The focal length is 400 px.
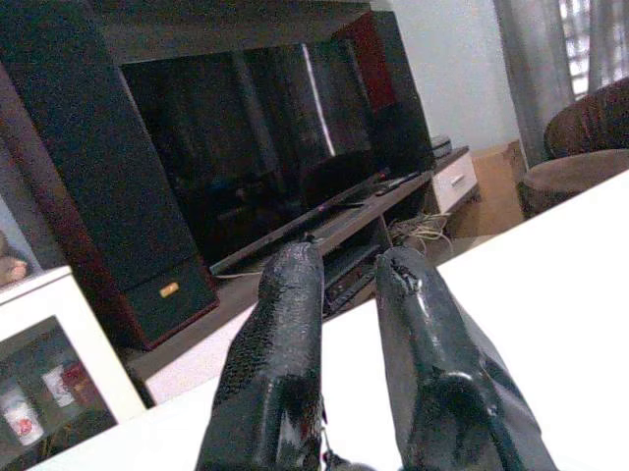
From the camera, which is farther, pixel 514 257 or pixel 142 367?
pixel 142 367

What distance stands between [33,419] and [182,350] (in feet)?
1.013

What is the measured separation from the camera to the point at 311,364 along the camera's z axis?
6.2 cm

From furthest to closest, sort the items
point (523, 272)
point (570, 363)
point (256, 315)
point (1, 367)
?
point (1, 367) > point (523, 272) > point (570, 363) > point (256, 315)

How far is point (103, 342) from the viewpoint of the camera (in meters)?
0.859

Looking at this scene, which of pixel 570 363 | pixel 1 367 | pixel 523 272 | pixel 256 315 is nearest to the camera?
pixel 256 315

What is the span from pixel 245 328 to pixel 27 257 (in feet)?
4.087

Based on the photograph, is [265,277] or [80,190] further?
[80,190]

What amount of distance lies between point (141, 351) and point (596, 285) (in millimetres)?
938

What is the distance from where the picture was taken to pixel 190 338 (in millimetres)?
993

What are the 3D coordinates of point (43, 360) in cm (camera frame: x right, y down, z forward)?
(-56.7, 26.2, 82.2)

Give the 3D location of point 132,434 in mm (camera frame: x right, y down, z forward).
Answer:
(-216, 233, 461)

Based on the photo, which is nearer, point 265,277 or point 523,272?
point 265,277

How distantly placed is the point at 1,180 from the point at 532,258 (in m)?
1.213

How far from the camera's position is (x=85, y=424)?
2.778 ft

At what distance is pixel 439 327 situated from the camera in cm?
6.7

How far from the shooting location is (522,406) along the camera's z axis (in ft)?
0.208

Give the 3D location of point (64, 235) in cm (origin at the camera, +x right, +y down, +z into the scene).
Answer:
(-62.8, 0.2, 98.4)

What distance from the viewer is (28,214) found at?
105.2 cm

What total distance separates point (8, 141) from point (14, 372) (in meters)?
0.549

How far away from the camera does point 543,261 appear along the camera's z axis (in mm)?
484

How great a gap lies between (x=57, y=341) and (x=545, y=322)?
35.13 inches

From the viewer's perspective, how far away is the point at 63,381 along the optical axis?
863mm
